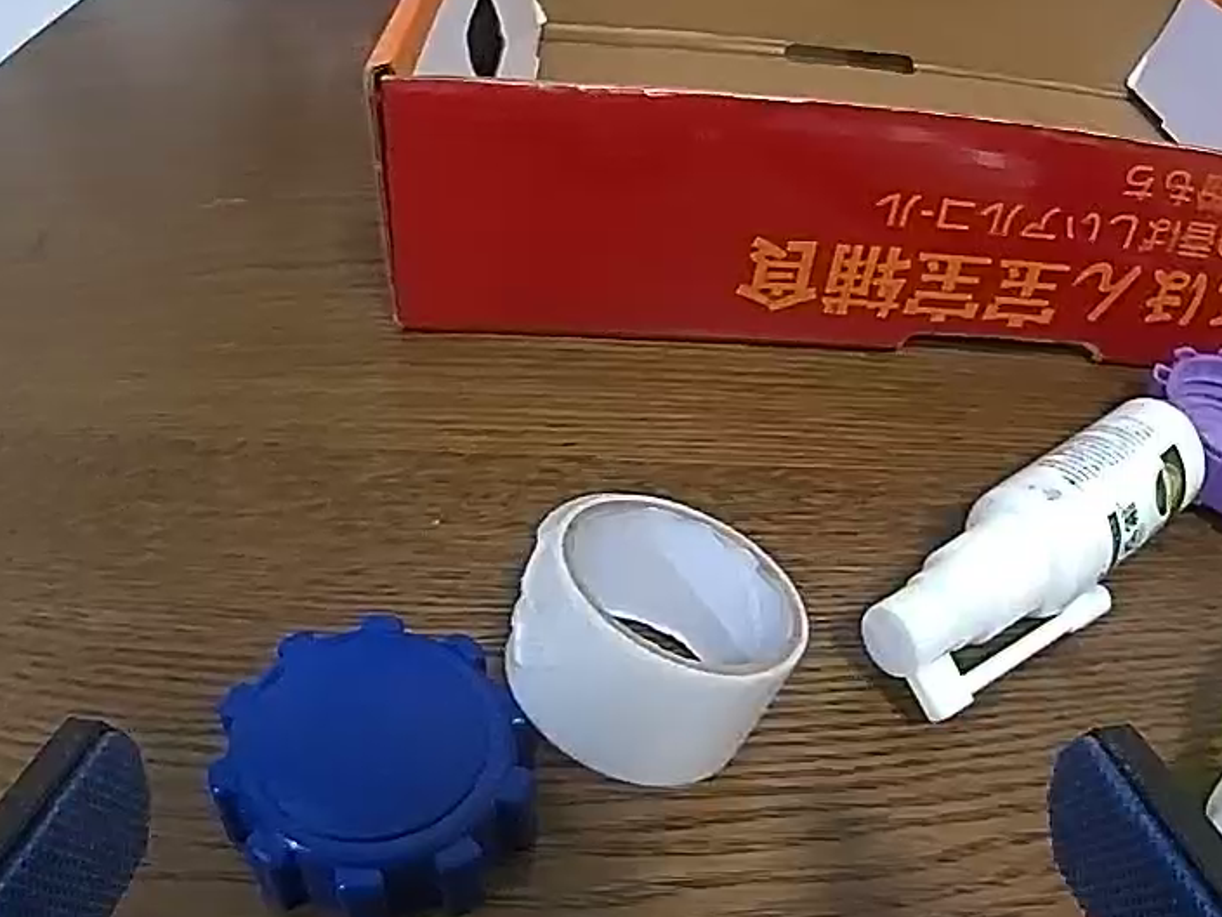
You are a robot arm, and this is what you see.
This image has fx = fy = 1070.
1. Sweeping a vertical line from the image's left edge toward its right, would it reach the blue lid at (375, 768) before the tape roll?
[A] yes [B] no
A
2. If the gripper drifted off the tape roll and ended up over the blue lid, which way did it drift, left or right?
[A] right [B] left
B
